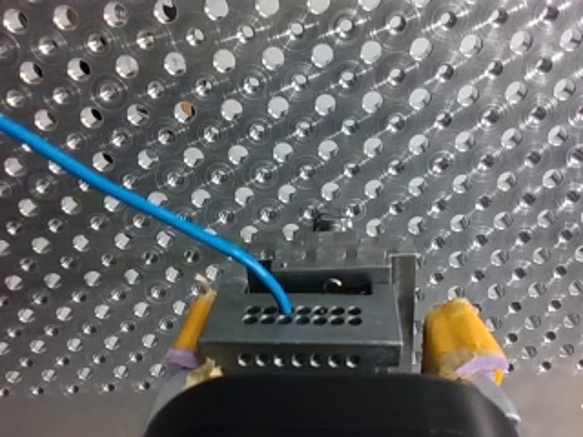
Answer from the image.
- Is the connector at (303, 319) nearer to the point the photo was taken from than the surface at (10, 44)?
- yes
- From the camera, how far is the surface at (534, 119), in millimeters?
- around 231 mm
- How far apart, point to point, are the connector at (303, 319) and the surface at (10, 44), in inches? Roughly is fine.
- around 7 in
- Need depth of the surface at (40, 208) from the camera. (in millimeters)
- around 263 mm
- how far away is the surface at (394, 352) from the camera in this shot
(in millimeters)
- around 121 mm
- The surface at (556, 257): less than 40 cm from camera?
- yes
